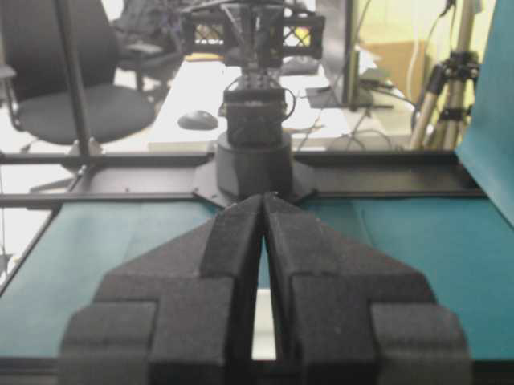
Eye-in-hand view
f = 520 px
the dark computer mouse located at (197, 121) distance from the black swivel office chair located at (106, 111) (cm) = 98.3
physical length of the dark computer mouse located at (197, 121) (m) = 0.104
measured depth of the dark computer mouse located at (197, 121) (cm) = 130.0
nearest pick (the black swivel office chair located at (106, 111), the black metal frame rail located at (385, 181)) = black metal frame rail
